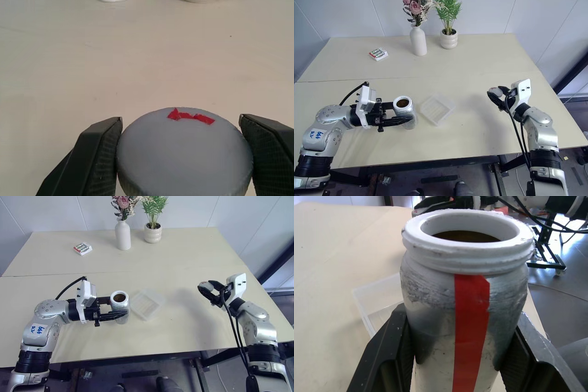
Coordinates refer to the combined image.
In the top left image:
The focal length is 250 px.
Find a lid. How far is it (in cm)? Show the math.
Pixel: (184, 163)
Opposite edges: (117, 165), (252, 165)
Size in pixels = 252 − 117 = 135 px
Physical size ≈ 4.5 cm
Distance = focal length × physical size / size in pixels = 250 × 4.5 / 135 = 8.3 cm
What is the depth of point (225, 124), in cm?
9.5
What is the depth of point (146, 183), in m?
0.073
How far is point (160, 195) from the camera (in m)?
0.069
